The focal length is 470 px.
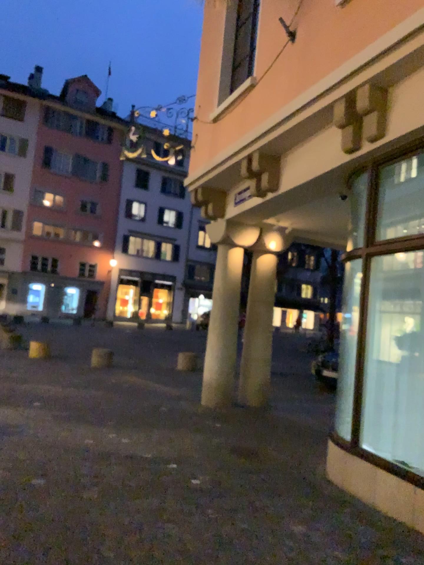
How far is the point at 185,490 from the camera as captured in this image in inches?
142

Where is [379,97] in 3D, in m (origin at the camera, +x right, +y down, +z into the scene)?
(1.39, -1.48, 3.91)

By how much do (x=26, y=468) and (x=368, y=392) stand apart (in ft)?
9.48

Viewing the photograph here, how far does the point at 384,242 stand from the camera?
3980 mm

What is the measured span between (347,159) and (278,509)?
3026mm

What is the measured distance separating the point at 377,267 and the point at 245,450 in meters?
2.31

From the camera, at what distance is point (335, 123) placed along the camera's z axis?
14.3 feet

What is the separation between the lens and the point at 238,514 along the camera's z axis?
3.24 meters

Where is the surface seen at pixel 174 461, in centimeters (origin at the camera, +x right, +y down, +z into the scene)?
(-33, 167, 427)

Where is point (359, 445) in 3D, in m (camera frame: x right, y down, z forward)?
(1.29, 1.47, 4.10)

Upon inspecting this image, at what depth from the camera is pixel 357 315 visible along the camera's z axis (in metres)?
4.19

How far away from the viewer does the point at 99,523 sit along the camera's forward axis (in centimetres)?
294

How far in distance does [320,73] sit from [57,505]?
4234mm

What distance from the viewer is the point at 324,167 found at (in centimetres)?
477

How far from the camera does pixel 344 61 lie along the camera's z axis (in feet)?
13.1

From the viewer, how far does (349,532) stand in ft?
10.3
